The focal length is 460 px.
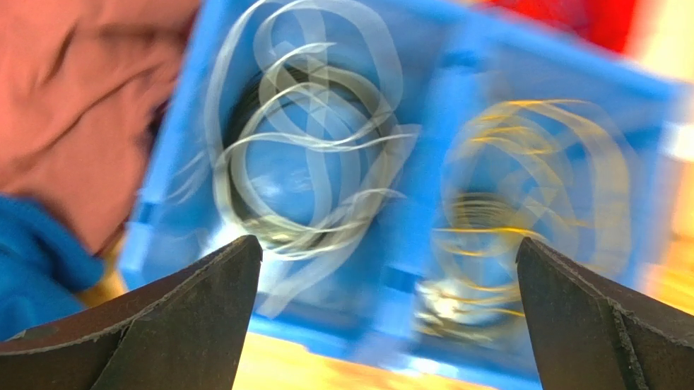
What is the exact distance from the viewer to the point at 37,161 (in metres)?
0.320

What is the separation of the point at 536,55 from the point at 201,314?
0.828 feet

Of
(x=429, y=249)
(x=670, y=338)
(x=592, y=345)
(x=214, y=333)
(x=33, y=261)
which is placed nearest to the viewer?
(x=670, y=338)

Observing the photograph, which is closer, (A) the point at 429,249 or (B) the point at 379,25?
(A) the point at 429,249

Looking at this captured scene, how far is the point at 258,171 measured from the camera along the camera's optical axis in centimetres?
36.4

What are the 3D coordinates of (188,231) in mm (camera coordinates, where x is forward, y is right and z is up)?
(311, -103, -24)

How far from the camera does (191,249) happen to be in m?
0.323

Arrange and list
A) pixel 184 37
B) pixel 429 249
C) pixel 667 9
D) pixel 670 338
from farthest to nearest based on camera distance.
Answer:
1. pixel 667 9
2. pixel 184 37
3. pixel 429 249
4. pixel 670 338

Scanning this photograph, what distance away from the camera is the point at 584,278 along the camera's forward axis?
0.331 ft

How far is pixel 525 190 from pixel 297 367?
0.236 m

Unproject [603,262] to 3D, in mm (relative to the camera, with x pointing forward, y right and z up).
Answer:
(301, 178, -47)

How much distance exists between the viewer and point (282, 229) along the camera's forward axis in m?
0.358

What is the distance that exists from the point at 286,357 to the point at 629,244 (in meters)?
0.262

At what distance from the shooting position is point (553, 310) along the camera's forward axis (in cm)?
11.2

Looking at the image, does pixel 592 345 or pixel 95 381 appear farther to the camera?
pixel 592 345

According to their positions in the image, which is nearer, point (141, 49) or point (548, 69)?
point (548, 69)

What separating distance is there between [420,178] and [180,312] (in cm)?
19.0

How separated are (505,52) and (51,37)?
281mm

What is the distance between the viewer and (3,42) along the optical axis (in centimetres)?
30.8

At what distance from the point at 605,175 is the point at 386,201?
168mm

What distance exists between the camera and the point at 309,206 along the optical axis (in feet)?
1.203

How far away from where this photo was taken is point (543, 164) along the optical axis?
37.8 cm

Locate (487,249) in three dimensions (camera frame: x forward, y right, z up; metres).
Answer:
(0.371, 0.117, -0.045)
